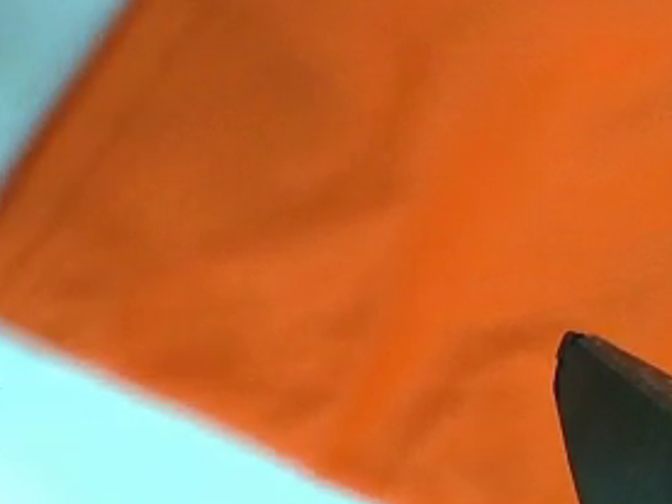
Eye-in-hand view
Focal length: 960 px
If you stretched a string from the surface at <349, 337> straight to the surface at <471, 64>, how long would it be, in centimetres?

About 6.7 centimeters.

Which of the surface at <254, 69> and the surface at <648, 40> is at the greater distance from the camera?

The surface at <648, 40>.

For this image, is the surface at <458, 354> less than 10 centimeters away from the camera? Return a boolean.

False

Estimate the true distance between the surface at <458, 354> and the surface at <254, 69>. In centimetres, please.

About 9.1 centimeters.

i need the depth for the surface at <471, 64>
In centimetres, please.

About 19.7 centimeters.

